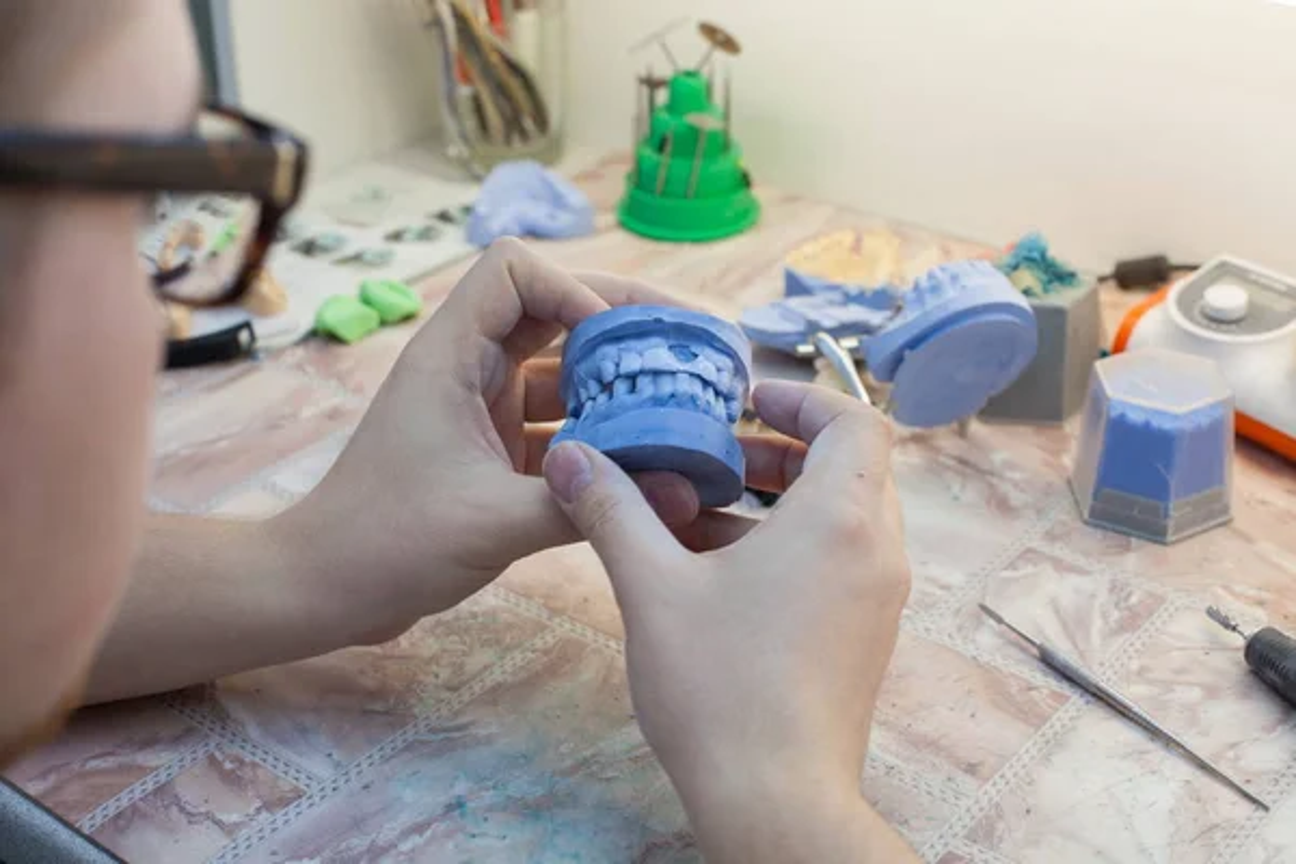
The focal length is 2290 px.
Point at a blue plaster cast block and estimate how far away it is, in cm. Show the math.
Location: (659, 394)
Edge pixels: (575, 329), (744, 465)
Size in the image = √((744 − 575)² + (465 − 329)²) = 217 px
Actual size ≈ 7.5 cm
Distance = focal length × actual size / size in the image = 2290 × 7.5 / 217 = 79.1 cm
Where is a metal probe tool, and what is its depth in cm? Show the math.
Location: (1117, 703)
Edge pixels: (979, 605), (1266, 808)
Size in the image = √((1266 − 979)² + (808 − 605)²) = 352 px
Actual size ≈ 13.1 cm
Distance = focal length × actual size / size in the image = 2290 × 13.1 / 352 = 85.2 cm
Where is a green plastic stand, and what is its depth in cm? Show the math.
Location: (687, 171)
Edge pixels: (687, 70), (687, 240)
Size in the image = 240 − 70 = 170 px
Actual size ≈ 8.8 cm
Distance = focal length × actual size / size in the image = 2290 × 8.8 / 170 = 118.5 cm
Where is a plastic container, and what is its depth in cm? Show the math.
Location: (1156, 446)
Edge pixels: (1150, 538), (1161, 351)
Size in the image = √((1161 − 1150)² + (538 − 351)²) = 187 px
Actual size ≈ 7.6 cm
Distance = focal length × actual size / size in the image = 2290 × 7.6 / 187 = 93.1 cm
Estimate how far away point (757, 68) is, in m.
1.23
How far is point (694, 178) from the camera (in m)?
1.18
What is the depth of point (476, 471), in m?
0.81
